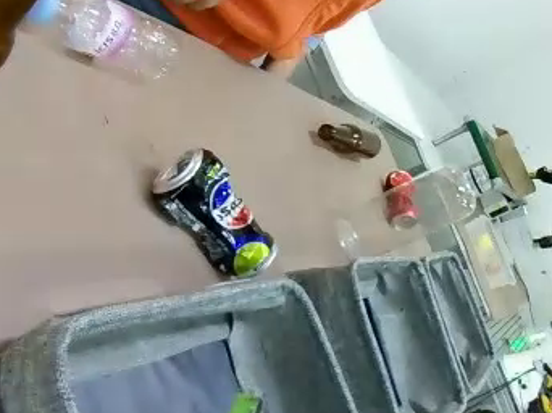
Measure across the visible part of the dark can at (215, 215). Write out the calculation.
Actual span: about 12.6 cm
Edge pixels: (173, 166), (260, 268)
Apparent span = sqrt((260 - 173)^2 + (268 - 166)^2) = 134 px
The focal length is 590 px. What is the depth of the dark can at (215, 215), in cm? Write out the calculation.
Depth = focal length * actual span / apparent span = 590 * 12.6 / 134 = 55.5 cm
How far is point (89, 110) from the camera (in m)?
0.479
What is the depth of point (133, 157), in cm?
51.0
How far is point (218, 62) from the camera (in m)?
0.737
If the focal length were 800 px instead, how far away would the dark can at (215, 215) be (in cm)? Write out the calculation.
Depth = focal length * actual span / apparent span = 800 * 12.6 / 134 = 75.2 cm
